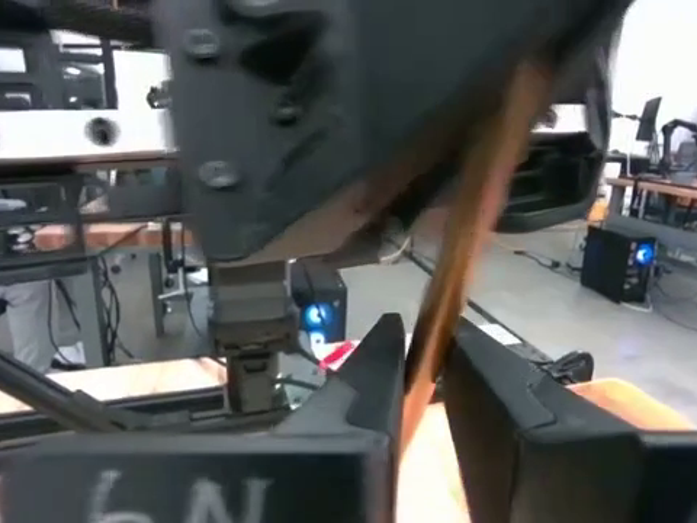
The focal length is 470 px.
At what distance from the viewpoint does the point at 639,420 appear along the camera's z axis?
44.8 centimetres

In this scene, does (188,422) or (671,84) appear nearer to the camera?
(188,422)

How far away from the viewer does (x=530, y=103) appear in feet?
0.213

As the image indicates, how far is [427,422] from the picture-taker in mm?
518

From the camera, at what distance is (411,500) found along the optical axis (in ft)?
1.347

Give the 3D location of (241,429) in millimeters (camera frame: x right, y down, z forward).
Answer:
(-108, 171, 493)

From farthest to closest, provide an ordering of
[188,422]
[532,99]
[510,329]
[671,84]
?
[671,84]
[510,329]
[188,422]
[532,99]

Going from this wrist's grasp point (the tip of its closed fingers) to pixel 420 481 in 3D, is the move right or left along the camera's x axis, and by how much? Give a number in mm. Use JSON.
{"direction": "right", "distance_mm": 47}

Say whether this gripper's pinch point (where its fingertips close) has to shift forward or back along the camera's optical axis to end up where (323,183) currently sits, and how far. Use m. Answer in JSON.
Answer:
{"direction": "back", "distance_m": 0.027}

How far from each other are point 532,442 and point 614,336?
10.271 feet

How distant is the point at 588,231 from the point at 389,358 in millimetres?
3879

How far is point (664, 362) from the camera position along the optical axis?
2406 mm

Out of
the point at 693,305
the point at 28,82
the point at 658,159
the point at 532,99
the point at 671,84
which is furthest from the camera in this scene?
the point at 671,84

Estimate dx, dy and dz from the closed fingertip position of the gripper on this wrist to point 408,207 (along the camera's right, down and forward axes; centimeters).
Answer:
(-0.6, -3.0, -0.5)

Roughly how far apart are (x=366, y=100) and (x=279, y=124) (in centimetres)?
3.0

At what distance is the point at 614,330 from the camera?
2.796 metres

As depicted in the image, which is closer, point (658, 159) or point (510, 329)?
point (510, 329)

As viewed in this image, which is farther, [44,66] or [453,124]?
[44,66]

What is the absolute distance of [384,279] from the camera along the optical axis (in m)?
3.758

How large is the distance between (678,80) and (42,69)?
199.63 inches

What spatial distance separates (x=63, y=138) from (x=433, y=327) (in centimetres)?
8.3

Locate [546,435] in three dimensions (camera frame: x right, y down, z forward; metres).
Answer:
(0.025, 0.022, 0.059)

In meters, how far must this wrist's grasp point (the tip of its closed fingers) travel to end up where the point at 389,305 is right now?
3.118

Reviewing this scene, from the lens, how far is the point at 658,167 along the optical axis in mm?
3361

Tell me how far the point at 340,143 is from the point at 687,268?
415.7 cm

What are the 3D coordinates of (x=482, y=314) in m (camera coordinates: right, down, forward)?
(0.882, 0.346, 3.043)

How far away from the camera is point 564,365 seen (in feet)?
1.902
